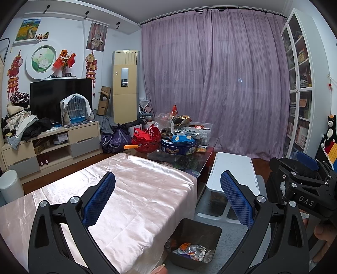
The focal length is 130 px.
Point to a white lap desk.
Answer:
(234, 172)

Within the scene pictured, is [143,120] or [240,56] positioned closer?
[240,56]

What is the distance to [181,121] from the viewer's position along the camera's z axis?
3.229 ft

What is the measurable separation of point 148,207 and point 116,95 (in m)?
1.991

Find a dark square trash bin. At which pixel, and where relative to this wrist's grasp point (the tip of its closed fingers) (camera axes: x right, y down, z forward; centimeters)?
(194, 242), offset (13.3, 52.4, 37.1)

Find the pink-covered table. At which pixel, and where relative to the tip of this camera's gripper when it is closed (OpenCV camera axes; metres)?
(126, 189), offset (-0.171, 0.183, 0.343)

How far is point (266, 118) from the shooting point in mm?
1417

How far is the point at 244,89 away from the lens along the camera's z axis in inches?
58.71

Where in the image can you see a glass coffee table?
(193, 162)

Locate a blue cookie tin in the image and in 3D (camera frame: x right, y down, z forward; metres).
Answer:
[179,145], at (0.066, 0.059, 0.808)

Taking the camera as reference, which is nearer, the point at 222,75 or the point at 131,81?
the point at 222,75

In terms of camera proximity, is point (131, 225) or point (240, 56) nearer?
point (131, 225)

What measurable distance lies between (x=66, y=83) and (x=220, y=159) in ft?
7.182

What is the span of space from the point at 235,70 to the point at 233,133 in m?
0.914

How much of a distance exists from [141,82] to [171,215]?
2390 mm

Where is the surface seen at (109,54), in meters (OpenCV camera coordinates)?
(-1.156, -1.588, 1.973)

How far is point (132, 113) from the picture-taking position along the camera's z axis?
2138 mm

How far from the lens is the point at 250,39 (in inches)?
48.16

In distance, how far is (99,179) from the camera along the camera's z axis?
1.719 feet

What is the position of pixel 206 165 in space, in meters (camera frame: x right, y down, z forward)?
(0.310, 0.241, 1.022)

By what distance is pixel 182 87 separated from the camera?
1964mm

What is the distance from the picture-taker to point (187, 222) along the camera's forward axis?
48.7cm
